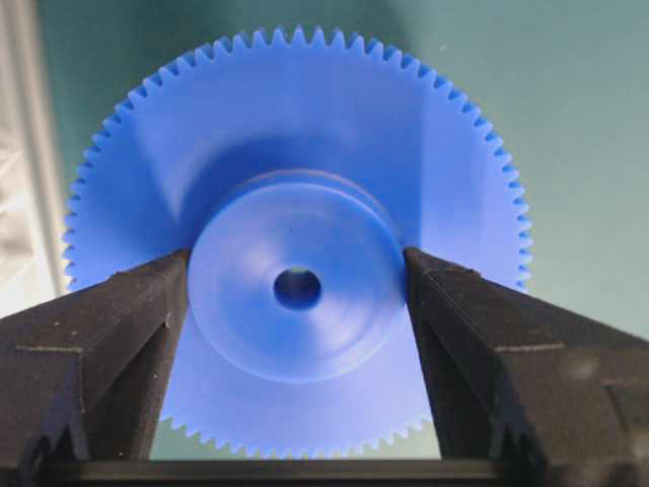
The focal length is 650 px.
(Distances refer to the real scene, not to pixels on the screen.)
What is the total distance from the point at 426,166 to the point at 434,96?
0.060ft

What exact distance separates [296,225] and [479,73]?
0.374 feet

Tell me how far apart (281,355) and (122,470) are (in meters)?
0.08

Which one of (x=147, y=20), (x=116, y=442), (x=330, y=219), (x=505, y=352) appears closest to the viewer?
(x=505, y=352)

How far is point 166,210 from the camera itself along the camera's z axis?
0.17 m

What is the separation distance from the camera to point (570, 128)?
0.788ft

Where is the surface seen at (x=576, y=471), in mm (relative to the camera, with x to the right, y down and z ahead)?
(32, 28, 78)

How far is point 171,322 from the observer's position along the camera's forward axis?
0.15m

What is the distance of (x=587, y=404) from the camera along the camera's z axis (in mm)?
89

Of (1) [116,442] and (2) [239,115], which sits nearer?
(1) [116,442]

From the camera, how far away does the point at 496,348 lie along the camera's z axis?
0.338ft

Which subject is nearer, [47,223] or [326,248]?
[326,248]

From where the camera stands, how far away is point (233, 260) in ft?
0.52

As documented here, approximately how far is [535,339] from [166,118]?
0.354ft

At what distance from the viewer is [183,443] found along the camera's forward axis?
0.910 ft

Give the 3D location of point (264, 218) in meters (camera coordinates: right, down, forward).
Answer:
(-0.012, -0.005, 0.156)

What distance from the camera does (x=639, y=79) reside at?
0.772 ft
